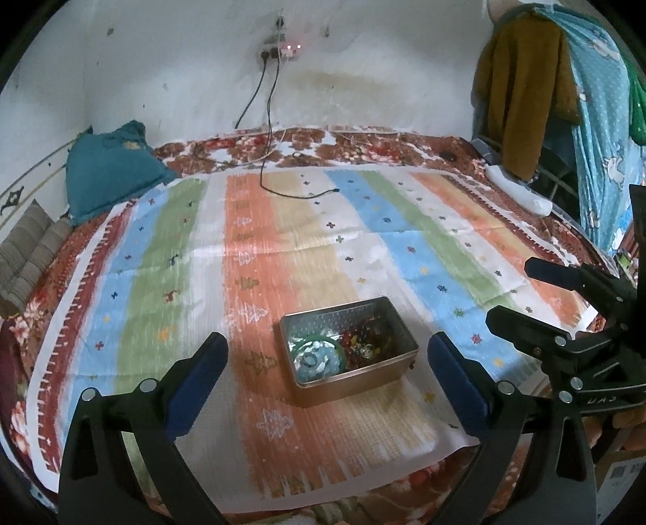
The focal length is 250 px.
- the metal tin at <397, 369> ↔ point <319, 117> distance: 109 centimetres
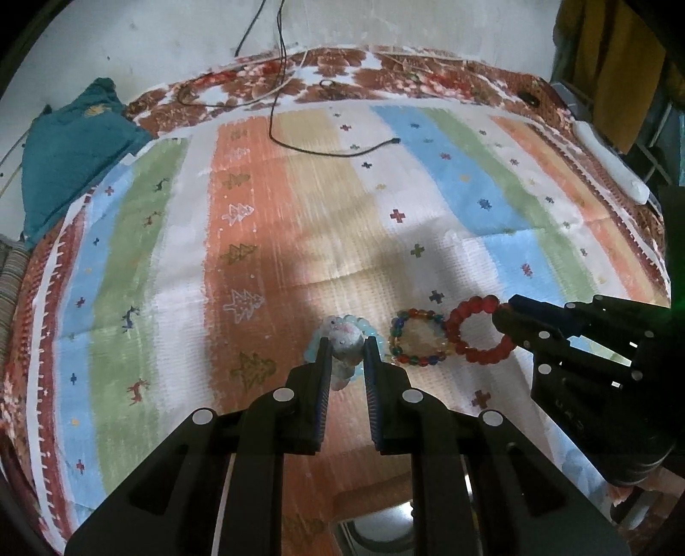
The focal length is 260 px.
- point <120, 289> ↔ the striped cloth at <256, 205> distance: 21 centimetres
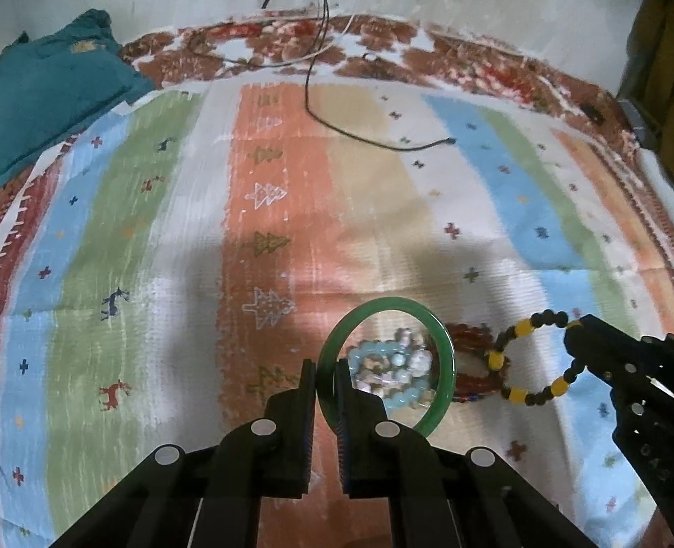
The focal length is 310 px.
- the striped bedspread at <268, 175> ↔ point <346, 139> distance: 12 centimetres
